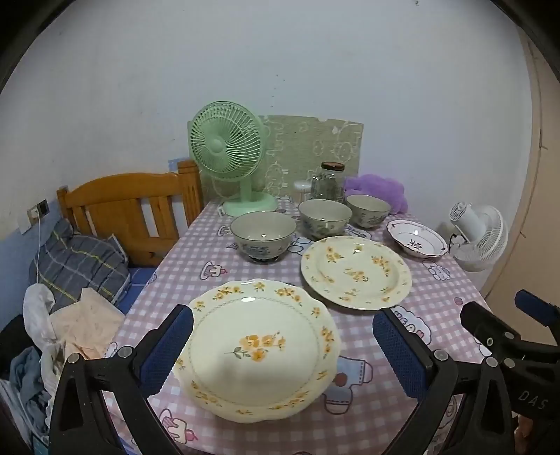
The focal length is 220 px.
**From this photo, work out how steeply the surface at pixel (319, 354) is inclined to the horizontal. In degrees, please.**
39

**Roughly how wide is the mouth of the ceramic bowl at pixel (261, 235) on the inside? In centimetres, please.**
11

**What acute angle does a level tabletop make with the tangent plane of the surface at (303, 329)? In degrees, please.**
20

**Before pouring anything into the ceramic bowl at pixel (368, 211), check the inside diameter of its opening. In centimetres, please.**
11

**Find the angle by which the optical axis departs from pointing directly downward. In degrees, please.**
62

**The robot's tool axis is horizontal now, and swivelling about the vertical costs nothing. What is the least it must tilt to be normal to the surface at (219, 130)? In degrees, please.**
0

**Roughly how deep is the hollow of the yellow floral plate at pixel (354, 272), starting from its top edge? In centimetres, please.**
3

